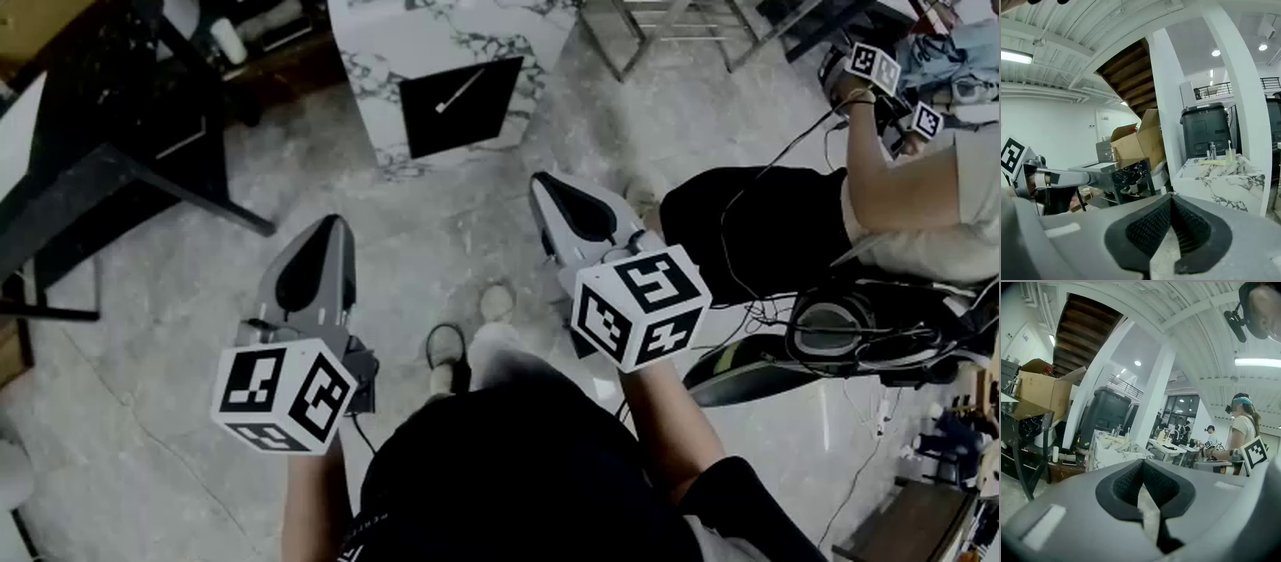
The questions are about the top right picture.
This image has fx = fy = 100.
(1) Give me the depth of the small bottle at (1214, 151).
Solution: about 0.64 m
(2) Give me the depth of the surface at (1105, 65).
Solution: about 2.07 m
(3) Give me the depth of the surface at (1236, 146).
Solution: about 0.95 m
(4) Give me the depth of the surface at (1267, 136).
Solution: about 0.42 m
